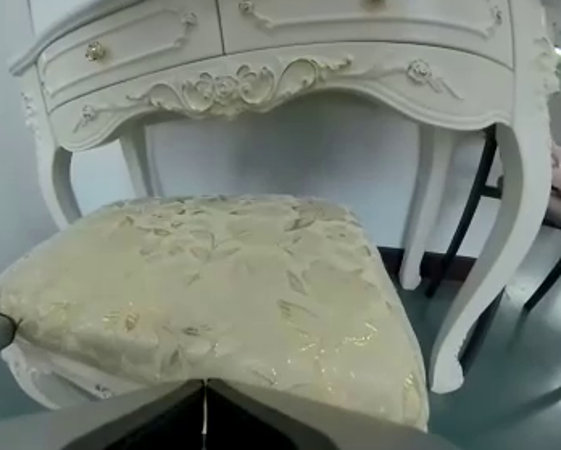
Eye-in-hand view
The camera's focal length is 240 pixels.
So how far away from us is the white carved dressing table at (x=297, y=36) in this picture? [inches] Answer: 11.6 inches.
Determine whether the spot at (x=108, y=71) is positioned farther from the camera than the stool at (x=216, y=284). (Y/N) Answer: Y.
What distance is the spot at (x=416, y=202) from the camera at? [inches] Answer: 32.3 inches.
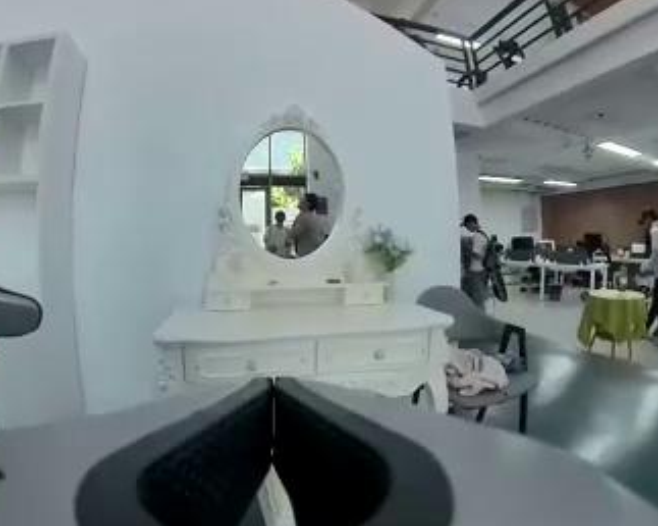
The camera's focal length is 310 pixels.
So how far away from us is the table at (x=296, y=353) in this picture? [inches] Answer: 42.7 inches.
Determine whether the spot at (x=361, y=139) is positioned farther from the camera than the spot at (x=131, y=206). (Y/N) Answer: Y.
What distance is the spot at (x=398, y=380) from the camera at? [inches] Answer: 47.0 inches.
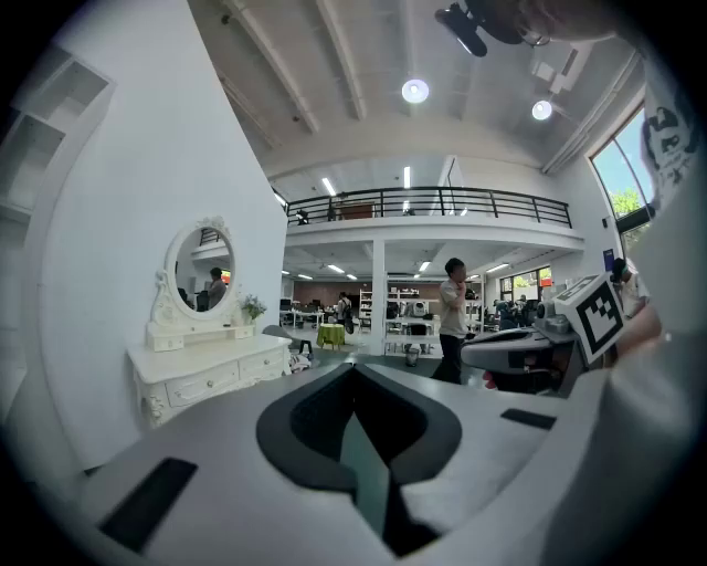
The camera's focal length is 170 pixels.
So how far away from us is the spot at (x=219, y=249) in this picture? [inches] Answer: 51.0 inches.
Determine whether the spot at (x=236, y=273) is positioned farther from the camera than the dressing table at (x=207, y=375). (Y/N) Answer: Y.
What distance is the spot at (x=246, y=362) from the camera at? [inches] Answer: 39.4 inches.
